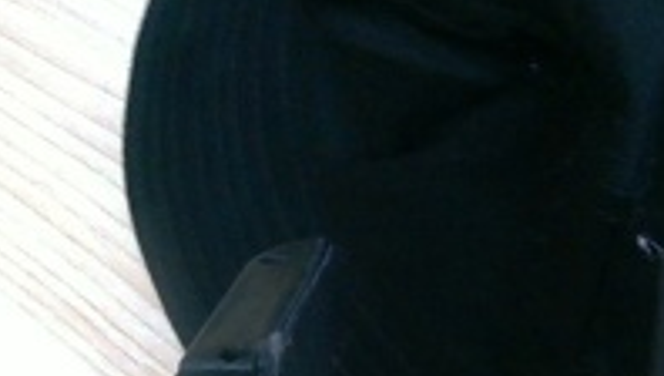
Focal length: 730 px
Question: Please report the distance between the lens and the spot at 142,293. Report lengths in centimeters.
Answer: Its depth is about 24.7 centimeters.

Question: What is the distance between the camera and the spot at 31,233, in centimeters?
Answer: 25.3 centimeters or so.

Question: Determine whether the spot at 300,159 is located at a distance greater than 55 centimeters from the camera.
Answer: No.

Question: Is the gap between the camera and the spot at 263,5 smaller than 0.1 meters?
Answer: No.

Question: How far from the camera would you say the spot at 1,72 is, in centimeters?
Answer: Approximately 27.1 centimeters.

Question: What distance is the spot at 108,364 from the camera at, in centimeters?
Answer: Its depth is about 23.9 centimeters.

